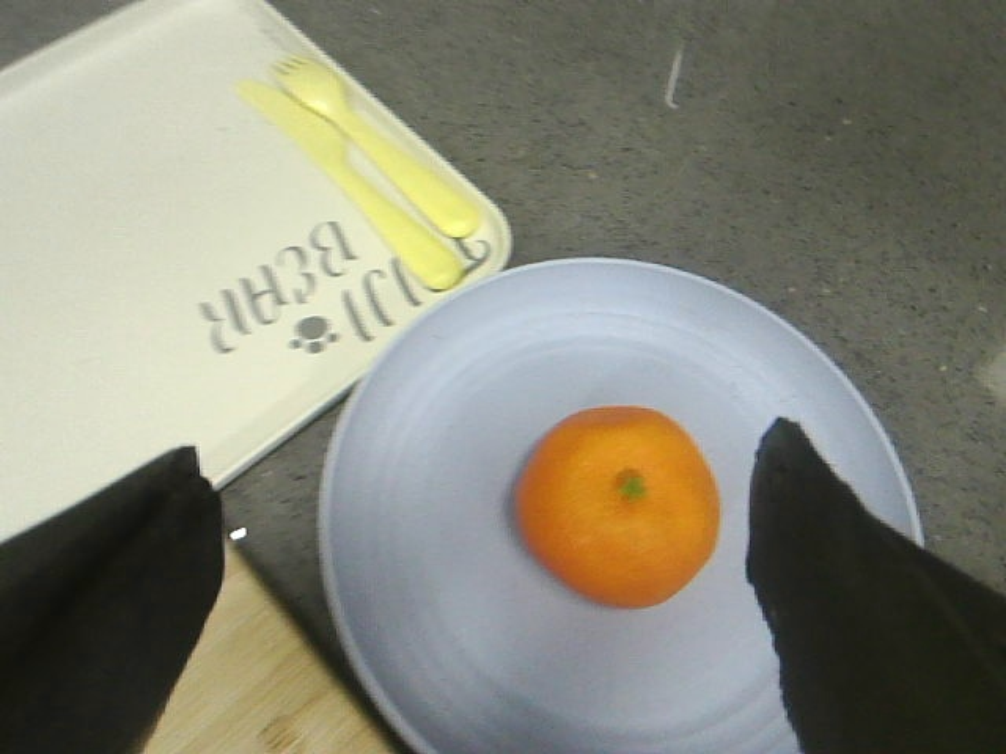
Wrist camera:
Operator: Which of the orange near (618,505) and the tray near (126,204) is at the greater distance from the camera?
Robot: The tray.
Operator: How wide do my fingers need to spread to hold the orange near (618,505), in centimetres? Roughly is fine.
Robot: 7 cm.
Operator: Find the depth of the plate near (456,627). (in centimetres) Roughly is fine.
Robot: 29 cm.
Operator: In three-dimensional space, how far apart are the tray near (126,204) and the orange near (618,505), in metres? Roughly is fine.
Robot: 0.29 m.
